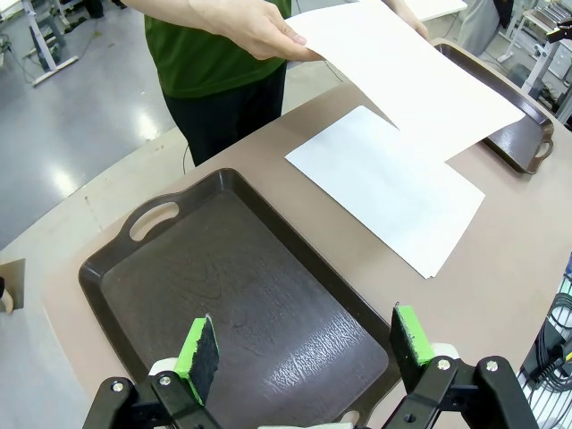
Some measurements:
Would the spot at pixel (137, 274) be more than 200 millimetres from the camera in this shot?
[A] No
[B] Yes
B
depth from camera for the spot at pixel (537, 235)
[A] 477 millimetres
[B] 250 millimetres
A
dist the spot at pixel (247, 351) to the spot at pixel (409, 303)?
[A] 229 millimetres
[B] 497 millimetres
A
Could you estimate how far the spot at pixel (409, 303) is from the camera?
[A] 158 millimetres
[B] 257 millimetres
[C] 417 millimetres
C
